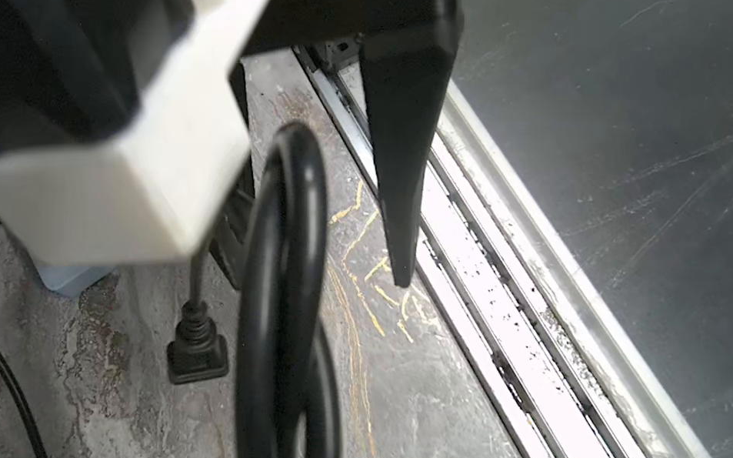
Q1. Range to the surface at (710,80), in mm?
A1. 400mm from the camera.

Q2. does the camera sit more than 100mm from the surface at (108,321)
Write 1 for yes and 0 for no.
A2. 1

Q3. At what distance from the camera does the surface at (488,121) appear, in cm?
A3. Roughly 37.8cm.

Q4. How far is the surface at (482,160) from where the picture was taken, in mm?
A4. Roughly 369mm from the viewpoint.

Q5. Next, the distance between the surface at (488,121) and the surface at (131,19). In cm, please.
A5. Roughly 33.7cm.

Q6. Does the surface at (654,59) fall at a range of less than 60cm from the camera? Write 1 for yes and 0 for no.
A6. 1

